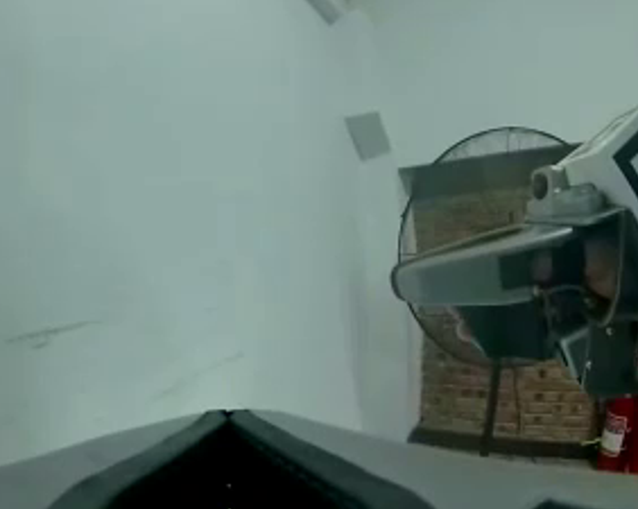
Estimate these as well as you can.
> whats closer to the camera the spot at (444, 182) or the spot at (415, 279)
spot at (415, 279)
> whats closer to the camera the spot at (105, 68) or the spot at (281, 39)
spot at (105, 68)
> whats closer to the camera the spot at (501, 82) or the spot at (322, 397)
spot at (322, 397)
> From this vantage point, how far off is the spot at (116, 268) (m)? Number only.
0.450
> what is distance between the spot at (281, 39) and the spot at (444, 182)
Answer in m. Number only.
1.025
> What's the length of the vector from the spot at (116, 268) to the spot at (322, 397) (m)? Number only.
0.895
